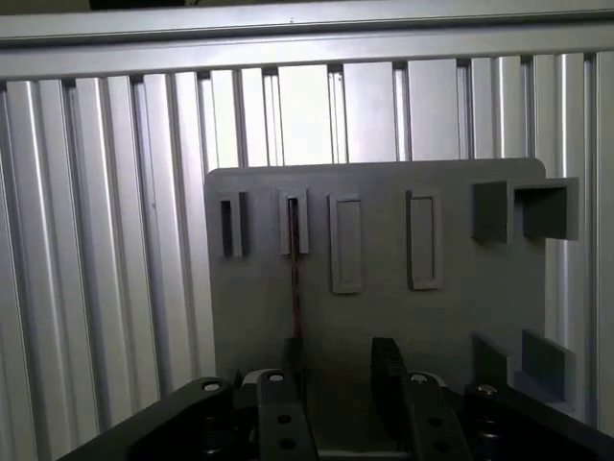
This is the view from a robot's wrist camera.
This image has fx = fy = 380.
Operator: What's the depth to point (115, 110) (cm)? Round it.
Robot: 22 centimeters
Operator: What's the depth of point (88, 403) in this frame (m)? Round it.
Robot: 0.24 meters
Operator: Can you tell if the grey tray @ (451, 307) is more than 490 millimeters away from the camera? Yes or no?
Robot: No
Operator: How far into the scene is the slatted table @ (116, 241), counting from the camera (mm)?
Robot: 230 millimeters
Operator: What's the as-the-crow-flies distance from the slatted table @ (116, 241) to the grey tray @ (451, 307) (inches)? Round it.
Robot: 8 inches
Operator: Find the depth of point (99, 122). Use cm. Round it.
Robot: 22 centimeters
